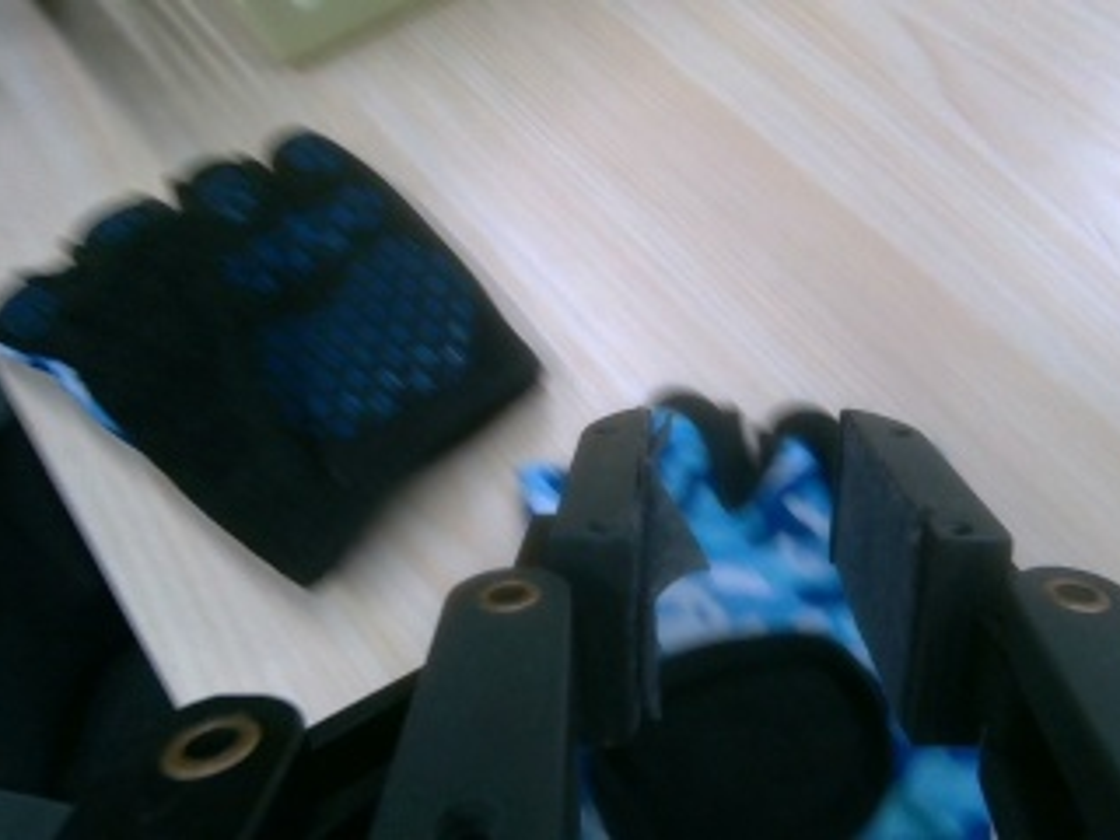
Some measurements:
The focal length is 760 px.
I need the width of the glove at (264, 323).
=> about 81 mm
